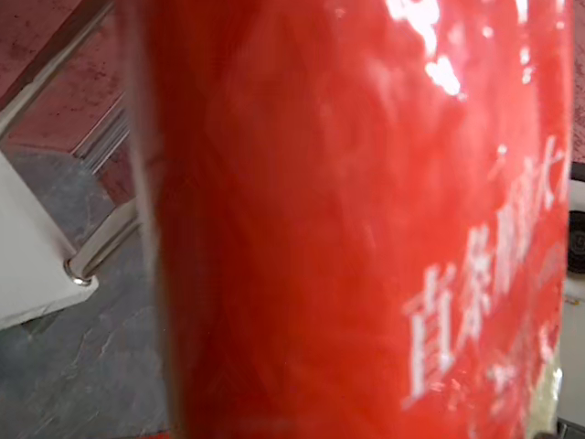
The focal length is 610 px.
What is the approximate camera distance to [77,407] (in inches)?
22.89

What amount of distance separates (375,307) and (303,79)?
0.88 inches

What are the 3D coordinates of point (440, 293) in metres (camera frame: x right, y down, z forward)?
(0.015, 0.007, 0.065)

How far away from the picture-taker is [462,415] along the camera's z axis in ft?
0.237

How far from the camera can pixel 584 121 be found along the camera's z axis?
2.494 ft

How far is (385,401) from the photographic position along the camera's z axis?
6.5 cm

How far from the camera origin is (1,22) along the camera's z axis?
65.7 centimetres

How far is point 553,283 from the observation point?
0.277ft

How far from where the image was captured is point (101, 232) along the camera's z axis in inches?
22.65

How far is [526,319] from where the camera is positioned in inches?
3.06

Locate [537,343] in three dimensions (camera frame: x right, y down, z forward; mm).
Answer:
(32, 15, 83)

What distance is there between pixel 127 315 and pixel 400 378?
2.310 ft

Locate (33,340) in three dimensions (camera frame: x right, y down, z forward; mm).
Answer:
(-237, 100, 595)

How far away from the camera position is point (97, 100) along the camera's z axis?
2.938 feet

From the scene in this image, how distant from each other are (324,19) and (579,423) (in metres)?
0.202
